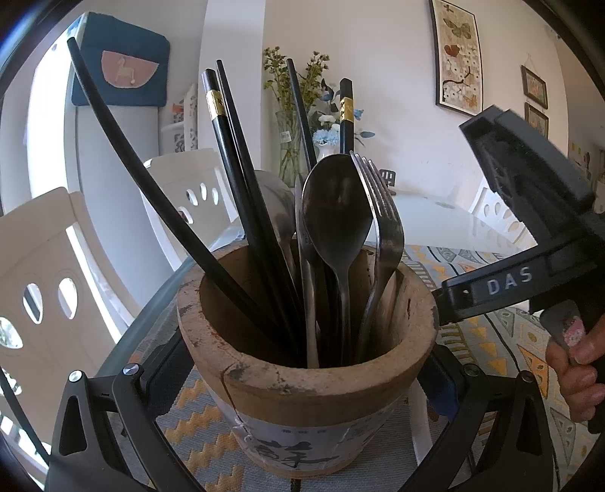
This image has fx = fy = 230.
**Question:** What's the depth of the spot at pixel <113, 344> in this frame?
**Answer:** Close to 0.254 meters.

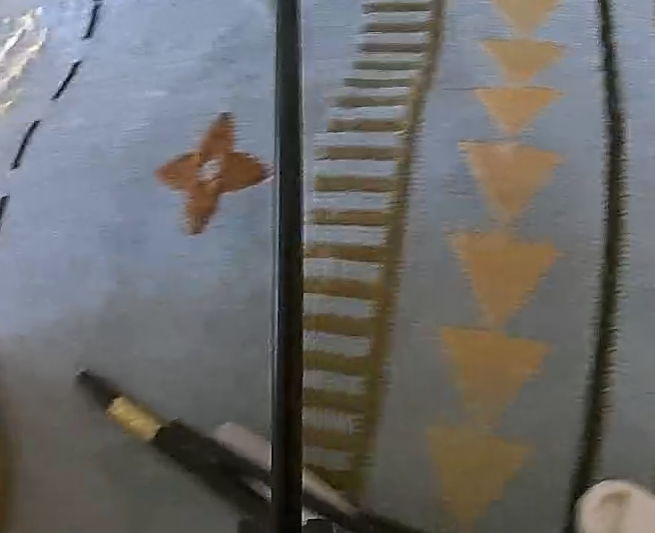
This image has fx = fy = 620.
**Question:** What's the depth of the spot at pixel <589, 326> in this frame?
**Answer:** Close to 0.152 meters.

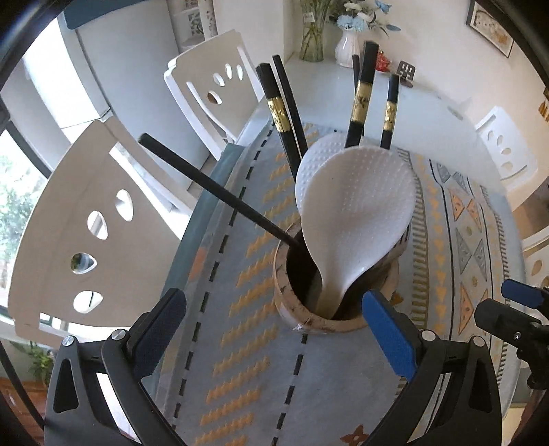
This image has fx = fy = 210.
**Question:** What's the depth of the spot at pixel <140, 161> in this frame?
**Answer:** Close to 0.310 meters.

